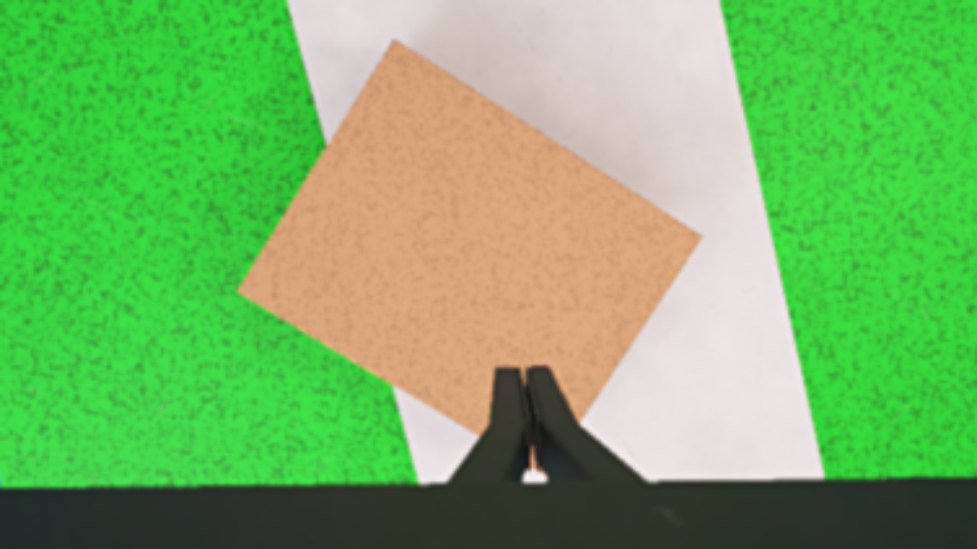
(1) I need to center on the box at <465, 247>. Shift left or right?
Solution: left
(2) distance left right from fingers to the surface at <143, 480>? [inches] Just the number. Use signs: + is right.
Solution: -8.4
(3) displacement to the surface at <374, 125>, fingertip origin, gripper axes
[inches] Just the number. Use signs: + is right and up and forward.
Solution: [-2.5, 2.7, 6.7]
